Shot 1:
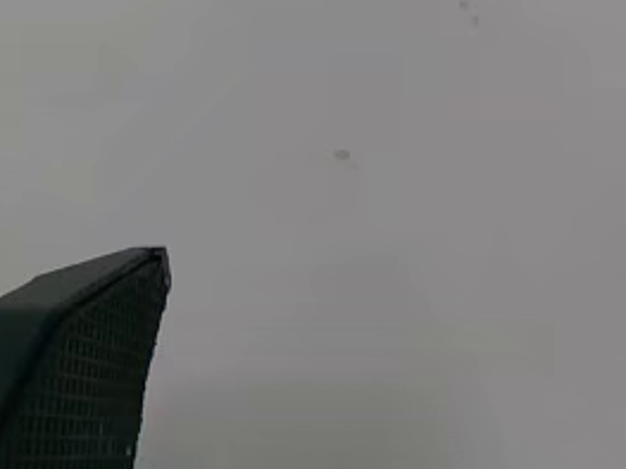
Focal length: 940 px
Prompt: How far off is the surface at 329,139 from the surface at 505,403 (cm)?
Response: 6.6

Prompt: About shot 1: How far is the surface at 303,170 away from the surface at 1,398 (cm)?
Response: 11.3

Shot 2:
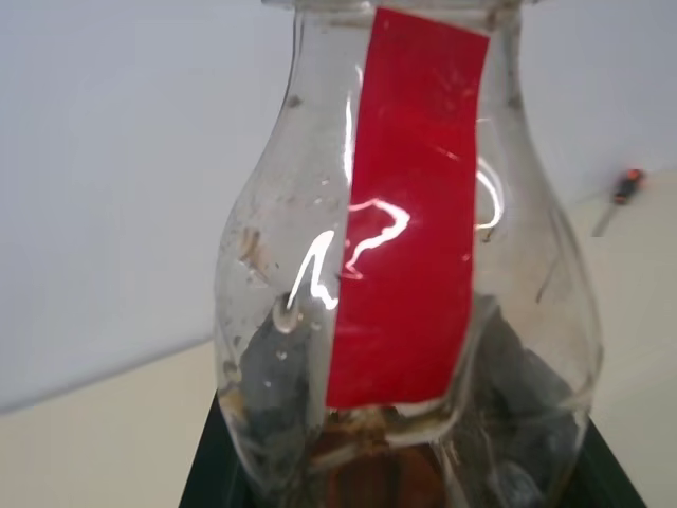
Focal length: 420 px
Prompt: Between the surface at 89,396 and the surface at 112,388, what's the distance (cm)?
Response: 2.6

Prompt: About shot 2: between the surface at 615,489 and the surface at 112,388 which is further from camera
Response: surface at 112,388

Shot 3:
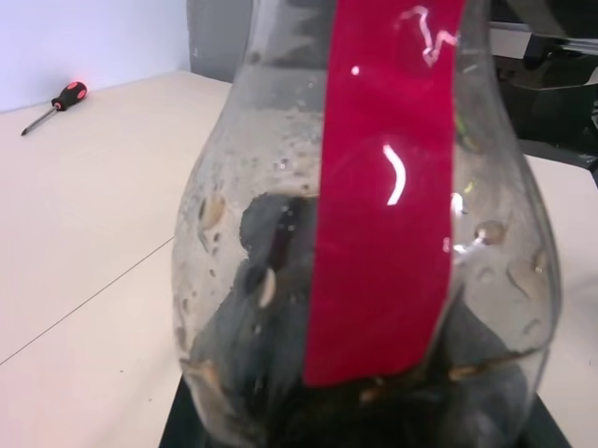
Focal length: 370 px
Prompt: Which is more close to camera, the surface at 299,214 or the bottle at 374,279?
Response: bottle at 374,279

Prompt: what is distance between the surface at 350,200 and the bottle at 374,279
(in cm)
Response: 2.2

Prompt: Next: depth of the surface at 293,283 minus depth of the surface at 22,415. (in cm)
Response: -11.8

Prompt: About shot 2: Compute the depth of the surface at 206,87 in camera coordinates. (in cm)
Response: 39.8

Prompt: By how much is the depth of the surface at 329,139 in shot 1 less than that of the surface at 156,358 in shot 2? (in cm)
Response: 30.9

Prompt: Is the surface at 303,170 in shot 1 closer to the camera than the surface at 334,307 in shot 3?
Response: no

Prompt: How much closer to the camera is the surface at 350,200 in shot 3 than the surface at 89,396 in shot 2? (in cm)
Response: 37.0

